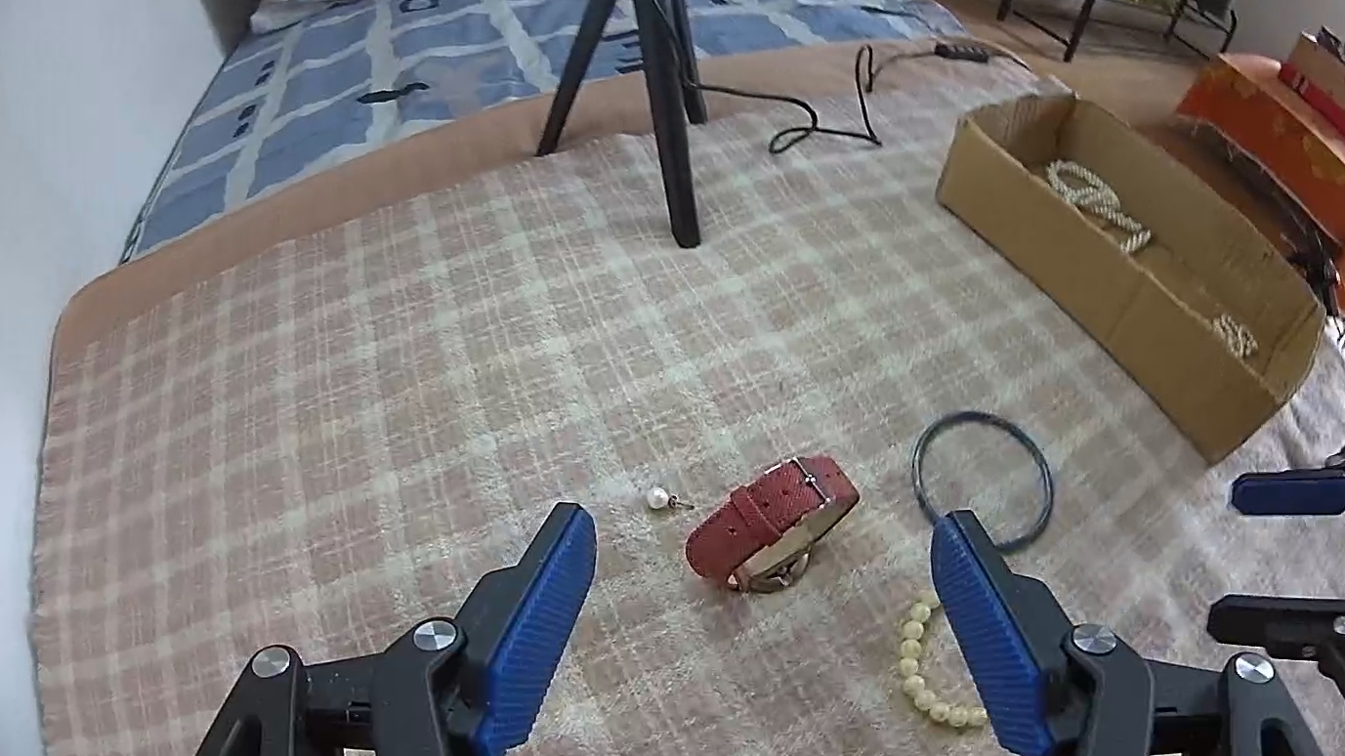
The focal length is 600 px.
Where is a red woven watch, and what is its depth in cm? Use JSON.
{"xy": [752, 545], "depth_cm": 18.3}
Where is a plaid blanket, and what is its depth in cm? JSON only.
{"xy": [302, 452], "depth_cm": 22.0}
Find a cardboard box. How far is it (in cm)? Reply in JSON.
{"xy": [1148, 307], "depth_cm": 26.9}
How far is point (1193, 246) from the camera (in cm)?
36.7
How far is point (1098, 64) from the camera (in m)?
1.62
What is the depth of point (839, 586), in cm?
22.0
